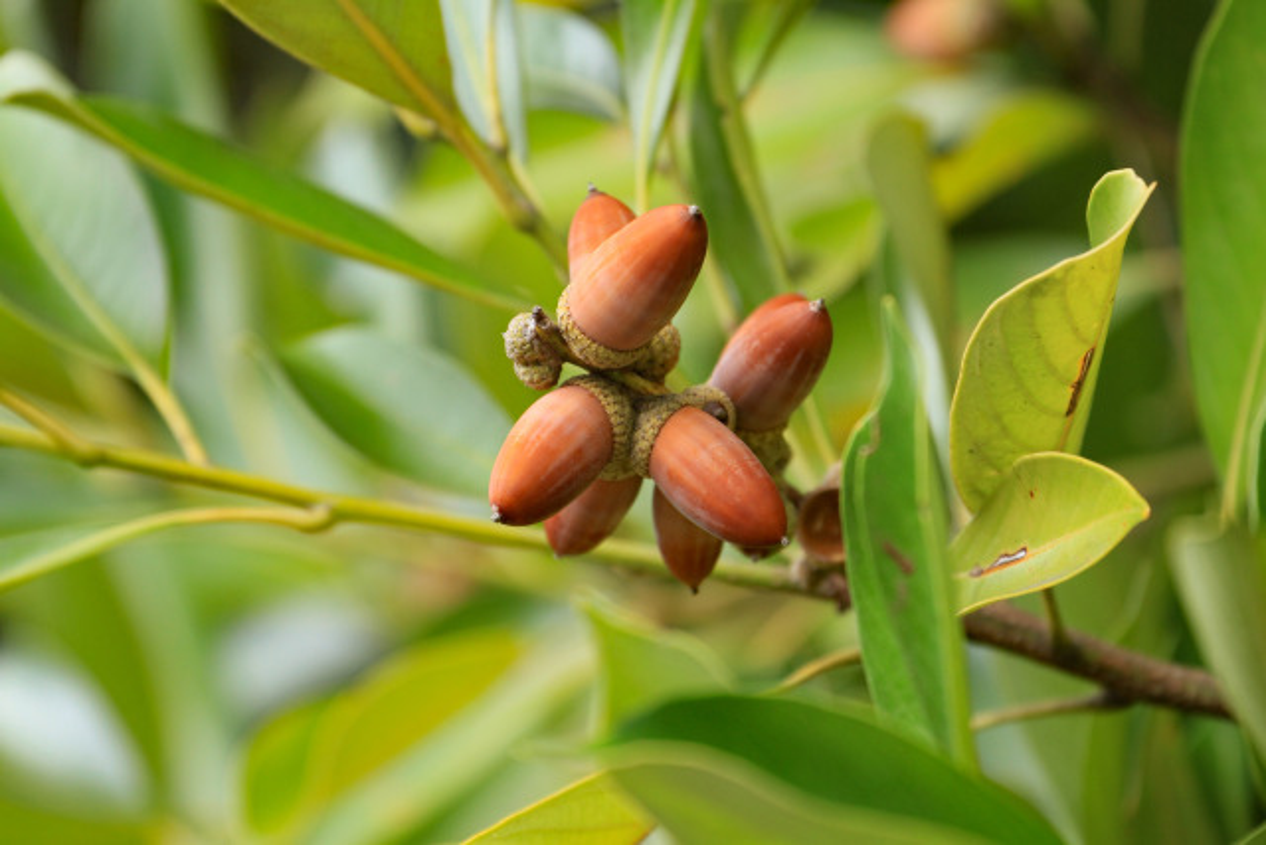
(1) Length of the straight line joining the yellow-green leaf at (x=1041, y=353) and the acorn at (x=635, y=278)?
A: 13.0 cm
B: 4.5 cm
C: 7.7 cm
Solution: B
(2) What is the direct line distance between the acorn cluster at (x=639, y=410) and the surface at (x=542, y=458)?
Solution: 1.7 cm
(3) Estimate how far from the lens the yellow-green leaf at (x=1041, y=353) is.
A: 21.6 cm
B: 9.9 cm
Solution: A
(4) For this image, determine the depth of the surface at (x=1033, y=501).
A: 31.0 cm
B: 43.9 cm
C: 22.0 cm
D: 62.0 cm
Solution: C
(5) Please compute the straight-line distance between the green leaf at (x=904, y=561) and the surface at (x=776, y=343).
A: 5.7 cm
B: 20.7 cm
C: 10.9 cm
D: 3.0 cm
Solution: D
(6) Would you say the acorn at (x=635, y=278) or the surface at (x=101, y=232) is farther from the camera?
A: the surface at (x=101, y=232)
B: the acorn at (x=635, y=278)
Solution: A
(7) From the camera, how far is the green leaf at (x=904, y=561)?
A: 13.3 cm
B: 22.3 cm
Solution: B
